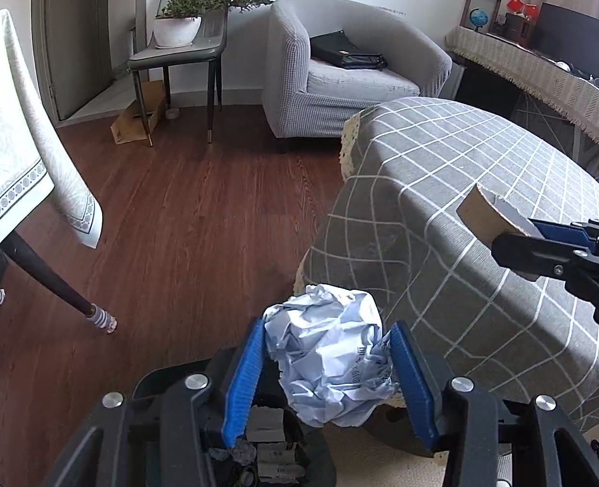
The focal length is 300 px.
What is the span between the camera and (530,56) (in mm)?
804

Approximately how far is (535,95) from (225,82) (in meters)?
1.553

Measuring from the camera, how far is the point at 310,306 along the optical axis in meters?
0.120

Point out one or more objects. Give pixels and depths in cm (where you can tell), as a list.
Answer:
- grey checked cloth (452, 180): 23.5 cm
- grey armchair (363, 84): 99.3 cm
- plant (194, 5)
- crumpled white paper ball (330, 360): 10.3 cm
- dark bin (262, 472): 44.2 cm

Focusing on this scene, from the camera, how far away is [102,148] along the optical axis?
1234 mm

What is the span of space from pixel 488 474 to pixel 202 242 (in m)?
0.885

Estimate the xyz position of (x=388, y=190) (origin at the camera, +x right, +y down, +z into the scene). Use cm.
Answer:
(6.9, -4.2, 22.4)

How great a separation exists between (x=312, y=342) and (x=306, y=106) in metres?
1.055

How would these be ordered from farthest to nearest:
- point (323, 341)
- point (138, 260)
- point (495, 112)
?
point (495, 112) → point (138, 260) → point (323, 341)

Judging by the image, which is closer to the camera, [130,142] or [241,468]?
[241,468]

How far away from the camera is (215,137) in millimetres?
1301

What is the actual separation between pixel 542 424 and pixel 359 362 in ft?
0.229

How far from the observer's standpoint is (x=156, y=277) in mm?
763

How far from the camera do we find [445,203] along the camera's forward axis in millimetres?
209

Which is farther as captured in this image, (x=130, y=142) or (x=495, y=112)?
(x=495, y=112)

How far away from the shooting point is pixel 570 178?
0.310 metres

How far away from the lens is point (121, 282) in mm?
737

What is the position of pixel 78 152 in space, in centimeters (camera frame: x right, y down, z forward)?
(-118.9, -48.4, 122.0)
